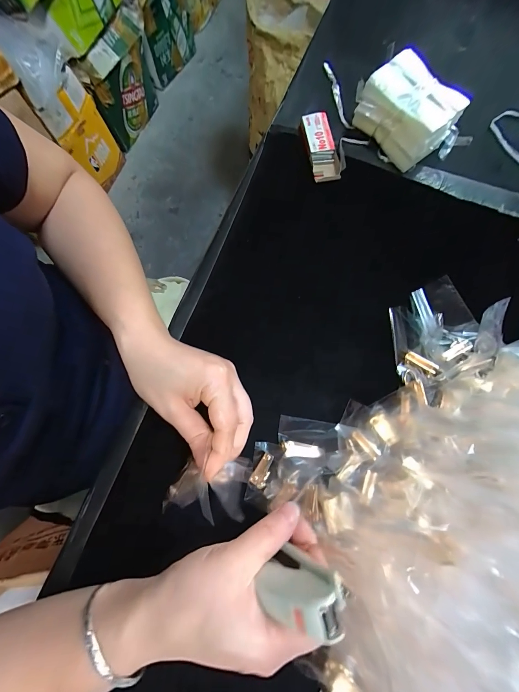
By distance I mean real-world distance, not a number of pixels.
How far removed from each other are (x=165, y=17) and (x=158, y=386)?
5.221ft

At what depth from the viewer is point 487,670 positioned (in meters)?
0.210

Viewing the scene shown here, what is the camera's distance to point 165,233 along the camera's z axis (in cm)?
115.6

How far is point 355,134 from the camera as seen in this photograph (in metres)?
0.345

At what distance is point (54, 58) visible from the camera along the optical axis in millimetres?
819

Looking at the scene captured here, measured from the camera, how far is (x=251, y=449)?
0.917ft

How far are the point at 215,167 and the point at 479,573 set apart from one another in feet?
4.385

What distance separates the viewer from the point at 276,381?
0.314 metres

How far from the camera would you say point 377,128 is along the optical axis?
32.9 cm

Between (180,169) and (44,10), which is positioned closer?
(44,10)

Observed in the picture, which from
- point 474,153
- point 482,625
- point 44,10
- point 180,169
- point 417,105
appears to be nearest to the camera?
point 482,625

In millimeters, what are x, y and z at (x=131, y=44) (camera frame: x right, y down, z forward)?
(-449, -1055, 994)

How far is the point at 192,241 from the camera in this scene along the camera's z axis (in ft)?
3.760

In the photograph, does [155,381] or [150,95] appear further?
[150,95]

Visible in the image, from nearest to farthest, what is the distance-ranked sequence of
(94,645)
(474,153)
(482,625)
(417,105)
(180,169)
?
(94,645) → (482,625) → (417,105) → (474,153) → (180,169)

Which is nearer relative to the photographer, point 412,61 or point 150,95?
point 412,61

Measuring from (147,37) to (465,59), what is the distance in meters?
1.285

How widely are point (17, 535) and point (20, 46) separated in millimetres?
1243

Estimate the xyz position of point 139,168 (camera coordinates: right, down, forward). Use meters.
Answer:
(-0.494, -0.733, 1.172)

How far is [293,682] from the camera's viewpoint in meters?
0.242

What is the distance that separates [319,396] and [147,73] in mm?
1552

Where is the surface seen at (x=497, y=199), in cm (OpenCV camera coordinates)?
(27.7, -17.0, 33.0)

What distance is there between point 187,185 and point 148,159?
23.9 cm
